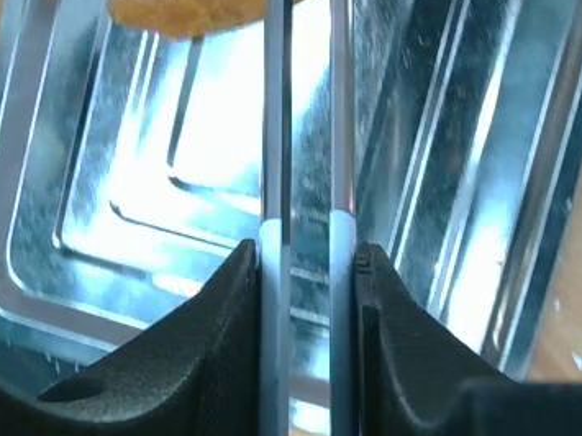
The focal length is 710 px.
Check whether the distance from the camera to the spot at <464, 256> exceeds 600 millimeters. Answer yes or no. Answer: No
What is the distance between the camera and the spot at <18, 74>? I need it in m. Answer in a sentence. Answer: From where the picture was taken, the spot at <18, 74> is about 0.320 meters away.
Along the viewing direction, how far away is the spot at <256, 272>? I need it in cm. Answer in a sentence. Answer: The z-distance from the camera to the spot at <256, 272> is 12.9 centimeters.
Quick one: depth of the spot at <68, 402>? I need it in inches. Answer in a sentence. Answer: The spot at <68, 402> sits 2.8 inches from the camera.
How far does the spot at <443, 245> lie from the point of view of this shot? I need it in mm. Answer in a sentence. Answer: The z-distance from the camera to the spot at <443, 245> is 301 millimeters.
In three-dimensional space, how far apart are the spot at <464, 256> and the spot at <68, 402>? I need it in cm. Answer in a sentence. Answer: The segment joining the spot at <464, 256> and the spot at <68, 402> has a length of 24.9 centimeters.
